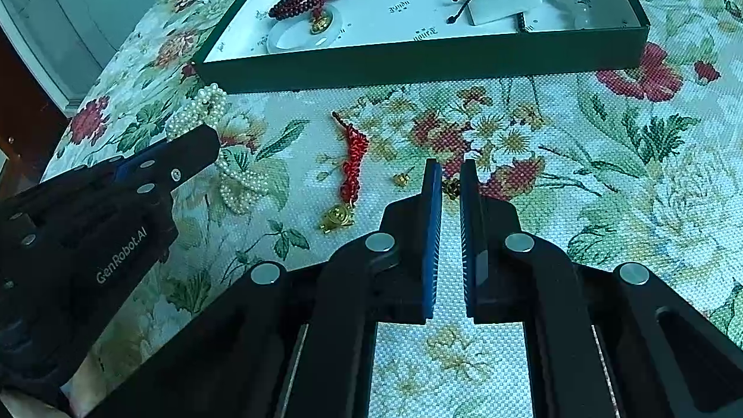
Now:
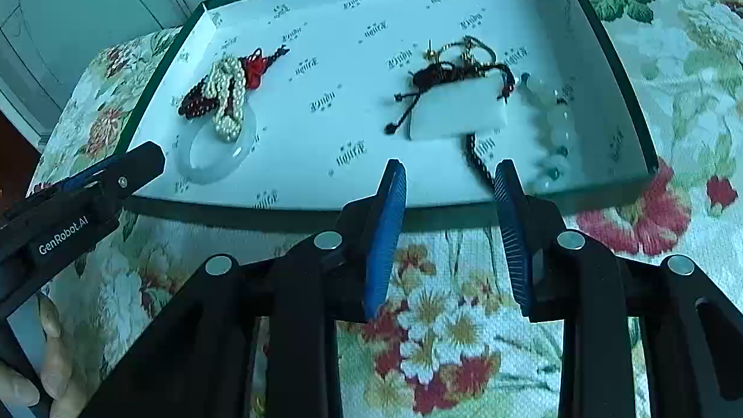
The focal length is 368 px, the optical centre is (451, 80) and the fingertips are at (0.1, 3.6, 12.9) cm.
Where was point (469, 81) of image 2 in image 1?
out of view
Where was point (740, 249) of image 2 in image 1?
[726, 110]
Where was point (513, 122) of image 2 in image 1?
[547, 15]
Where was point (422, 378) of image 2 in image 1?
[482, 179]
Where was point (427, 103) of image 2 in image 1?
[479, 0]
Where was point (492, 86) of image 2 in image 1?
out of view
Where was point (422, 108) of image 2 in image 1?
[476, 3]
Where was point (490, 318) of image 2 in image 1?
[535, 133]
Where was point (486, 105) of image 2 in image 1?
out of view
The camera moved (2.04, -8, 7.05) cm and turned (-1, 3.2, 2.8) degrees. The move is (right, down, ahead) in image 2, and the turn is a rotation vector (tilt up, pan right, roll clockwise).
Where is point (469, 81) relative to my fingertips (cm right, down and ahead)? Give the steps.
In image 1: out of view, so can't triangulate
Depth by eye ≈ 21.2 cm
Right of the camera = (x - centre x) * depth / focal length = (469 - 451) * 21.2 / 368 = 1.0 cm
Down from the camera = (y - centre y) * depth / focal length = (81 - 80) * 21.2 / 368 = 0.1 cm
Offset = (right, down, depth) - fingertips = (1.0, 0.1, 21.2) - (0.1, 3.6, 12.9) = (0.9, -3.5, 8.3) cm
Would closing now pinch that exact spot? no
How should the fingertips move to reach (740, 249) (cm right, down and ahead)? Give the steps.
In image 1: (726, 110)
Lens distortion: too large to triangulate
Depth by eye ≈ 12.9 cm
Right of the camera ≈ 14.8 cm
Down from the camera ≈ 8.7 cm
Offset = (right, down, depth) - fingertips = (14.8, 8.7, 12.9) - (0.1, 3.6, 12.9) = (14.7, 5.1, 0.0) cm
Would closing now pinch that exact spot? no
